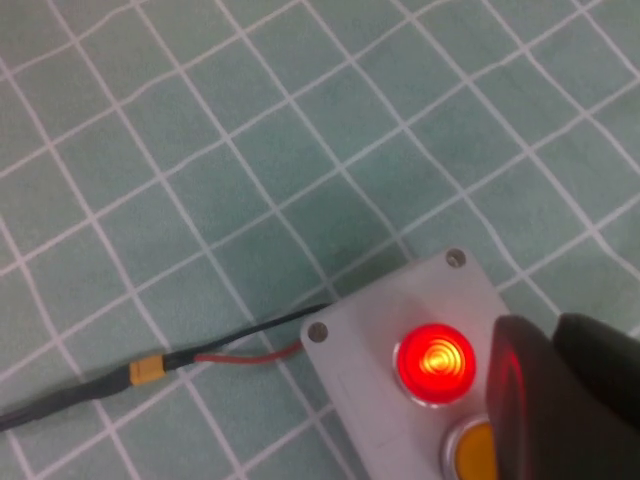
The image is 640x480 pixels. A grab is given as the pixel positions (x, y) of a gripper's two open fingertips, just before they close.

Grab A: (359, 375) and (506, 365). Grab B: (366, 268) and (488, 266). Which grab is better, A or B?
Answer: A

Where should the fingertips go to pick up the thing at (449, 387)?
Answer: [[340, 359], [526, 377]]

